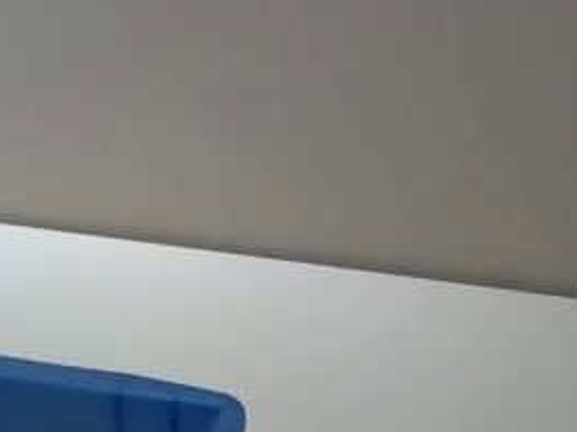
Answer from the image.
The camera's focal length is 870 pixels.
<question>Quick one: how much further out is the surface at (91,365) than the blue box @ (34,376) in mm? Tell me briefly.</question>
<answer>144 mm behind.</answer>
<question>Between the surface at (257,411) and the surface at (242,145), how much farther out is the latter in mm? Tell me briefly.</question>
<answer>Depth difference is 147 mm.</answer>
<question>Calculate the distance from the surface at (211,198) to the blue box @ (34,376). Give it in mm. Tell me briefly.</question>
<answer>roughly 285 mm</answer>
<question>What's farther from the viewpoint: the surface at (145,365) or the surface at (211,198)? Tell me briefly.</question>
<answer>It would be the surface at (211,198).</answer>
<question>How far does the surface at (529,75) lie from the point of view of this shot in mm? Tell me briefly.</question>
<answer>Its depth is about 534 mm.</answer>
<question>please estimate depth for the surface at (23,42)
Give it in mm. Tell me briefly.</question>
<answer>It's roughly 606 mm from the lens.</answer>
